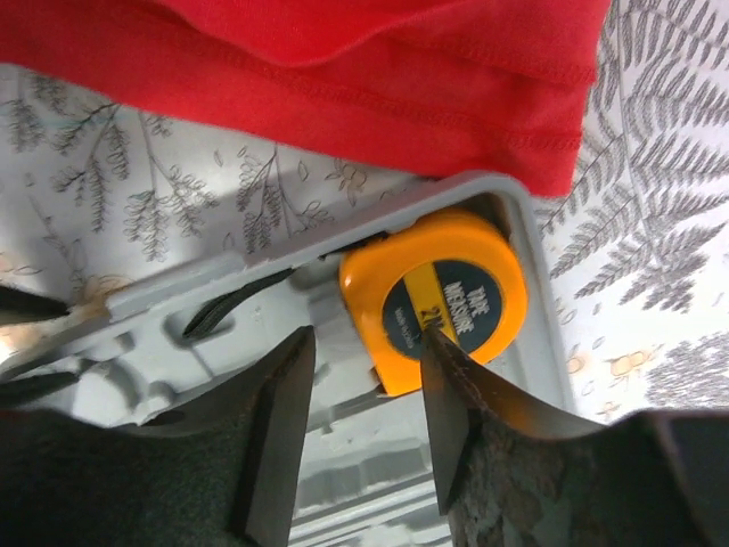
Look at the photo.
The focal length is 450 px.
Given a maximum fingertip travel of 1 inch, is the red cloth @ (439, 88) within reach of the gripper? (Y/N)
N
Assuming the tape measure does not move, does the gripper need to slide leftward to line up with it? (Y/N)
N
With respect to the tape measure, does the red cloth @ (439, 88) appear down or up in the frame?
up
